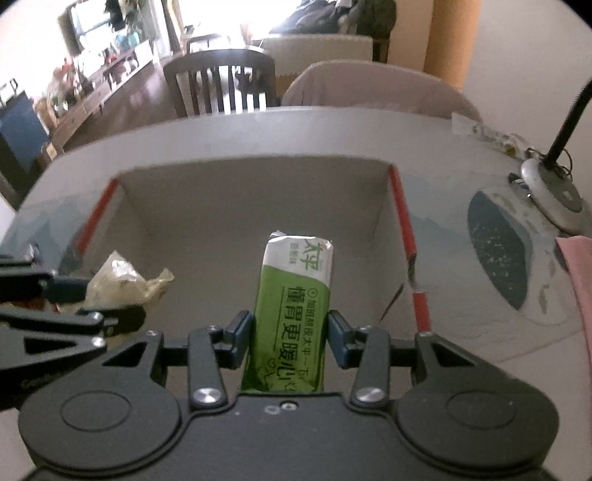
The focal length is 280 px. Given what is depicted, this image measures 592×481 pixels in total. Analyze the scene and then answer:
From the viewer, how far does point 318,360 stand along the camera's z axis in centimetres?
12.1

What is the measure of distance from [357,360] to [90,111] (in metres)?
3.276

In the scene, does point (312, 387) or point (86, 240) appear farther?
point (86, 240)

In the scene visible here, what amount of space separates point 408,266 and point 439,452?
14.3cm

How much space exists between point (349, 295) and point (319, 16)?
2.028 metres

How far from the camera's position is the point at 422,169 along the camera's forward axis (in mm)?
365

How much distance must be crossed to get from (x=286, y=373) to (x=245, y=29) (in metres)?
4.372

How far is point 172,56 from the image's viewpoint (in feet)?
10.852

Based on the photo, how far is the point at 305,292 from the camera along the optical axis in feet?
0.446

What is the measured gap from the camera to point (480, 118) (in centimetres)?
45.5

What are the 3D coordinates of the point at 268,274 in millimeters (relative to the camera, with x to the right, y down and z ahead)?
(-12, 11, 140)

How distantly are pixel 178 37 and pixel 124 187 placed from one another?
489.3 cm

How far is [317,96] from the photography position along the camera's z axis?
1.980 feet

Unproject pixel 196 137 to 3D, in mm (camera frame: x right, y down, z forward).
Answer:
(-169, -203, 439)

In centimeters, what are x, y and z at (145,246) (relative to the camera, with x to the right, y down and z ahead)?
(-17.7, -0.6, 30.0)

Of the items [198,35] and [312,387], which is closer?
[312,387]

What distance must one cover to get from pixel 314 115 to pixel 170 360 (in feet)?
1.550

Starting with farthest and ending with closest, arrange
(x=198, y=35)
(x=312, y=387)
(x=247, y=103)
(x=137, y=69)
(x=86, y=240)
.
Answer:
1. (x=137, y=69)
2. (x=198, y=35)
3. (x=247, y=103)
4. (x=86, y=240)
5. (x=312, y=387)

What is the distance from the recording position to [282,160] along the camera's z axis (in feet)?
0.734

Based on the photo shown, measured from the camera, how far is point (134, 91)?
2657 mm

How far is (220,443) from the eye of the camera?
42 mm

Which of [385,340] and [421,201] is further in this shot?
[421,201]

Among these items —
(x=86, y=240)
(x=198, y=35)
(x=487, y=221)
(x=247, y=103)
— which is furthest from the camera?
(x=198, y=35)
